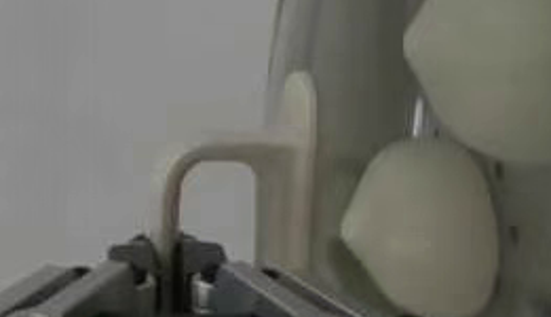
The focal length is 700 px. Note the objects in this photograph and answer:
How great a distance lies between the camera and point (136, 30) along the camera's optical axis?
0.493m

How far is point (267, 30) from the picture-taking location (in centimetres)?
51.3

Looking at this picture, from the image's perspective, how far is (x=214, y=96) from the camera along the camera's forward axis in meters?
0.510

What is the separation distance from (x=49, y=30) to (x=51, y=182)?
0.112 m

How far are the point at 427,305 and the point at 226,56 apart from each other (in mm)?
260

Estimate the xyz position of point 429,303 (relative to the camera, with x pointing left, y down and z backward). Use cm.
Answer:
(-5.9, 5.7, -30.5)

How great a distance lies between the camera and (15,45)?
47.7cm

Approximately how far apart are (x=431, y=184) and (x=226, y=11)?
24.9 cm

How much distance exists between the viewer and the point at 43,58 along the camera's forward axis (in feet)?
1.582

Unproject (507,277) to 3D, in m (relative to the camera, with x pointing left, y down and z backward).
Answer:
(-0.090, 0.046, -0.306)

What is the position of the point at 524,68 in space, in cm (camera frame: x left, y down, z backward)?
(-7.6, -2.9, -23.5)

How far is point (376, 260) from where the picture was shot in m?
0.316

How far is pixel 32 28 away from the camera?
478 millimetres

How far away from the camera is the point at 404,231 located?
1.002 feet

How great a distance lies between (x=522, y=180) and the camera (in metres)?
0.294
